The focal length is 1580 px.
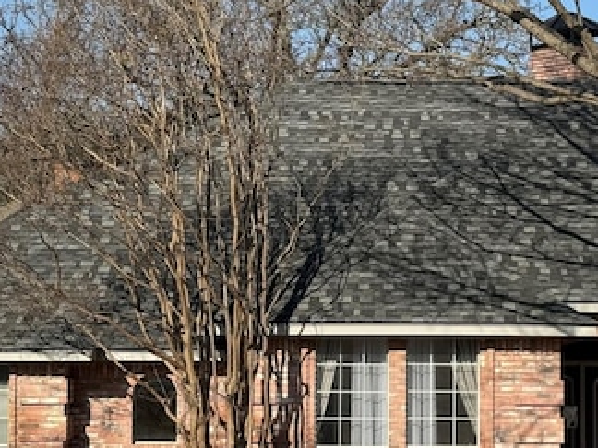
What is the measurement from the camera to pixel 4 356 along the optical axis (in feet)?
64.1

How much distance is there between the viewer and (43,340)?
19601 mm

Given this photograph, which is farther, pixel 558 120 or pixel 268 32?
pixel 558 120

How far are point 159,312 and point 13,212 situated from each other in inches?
143

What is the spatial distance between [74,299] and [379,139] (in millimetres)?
5629

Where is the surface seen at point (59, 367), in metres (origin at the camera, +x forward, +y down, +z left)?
(19.72, 1.79, 2.97)

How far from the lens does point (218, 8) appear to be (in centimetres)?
1860

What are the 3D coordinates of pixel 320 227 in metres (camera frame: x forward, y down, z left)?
(21.16, 0.05, -0.29)

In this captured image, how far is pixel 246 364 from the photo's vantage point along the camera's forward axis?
62.5 ft

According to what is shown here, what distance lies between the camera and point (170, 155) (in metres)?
18.8

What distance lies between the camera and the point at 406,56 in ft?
50.2

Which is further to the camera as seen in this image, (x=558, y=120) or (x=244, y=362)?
(x=558, y=120)

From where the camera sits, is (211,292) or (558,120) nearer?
(211,292)

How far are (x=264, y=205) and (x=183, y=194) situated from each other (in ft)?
10.2

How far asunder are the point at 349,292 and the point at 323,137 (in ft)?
13.1

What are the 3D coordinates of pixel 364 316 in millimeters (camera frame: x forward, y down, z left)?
(19211, 1126, -799)

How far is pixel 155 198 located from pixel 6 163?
368 centimetres

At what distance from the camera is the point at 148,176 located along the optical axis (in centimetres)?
1975

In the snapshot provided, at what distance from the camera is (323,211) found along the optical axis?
21489 mm

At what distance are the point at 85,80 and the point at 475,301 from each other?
604 cm

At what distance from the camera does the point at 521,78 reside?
1549 cm
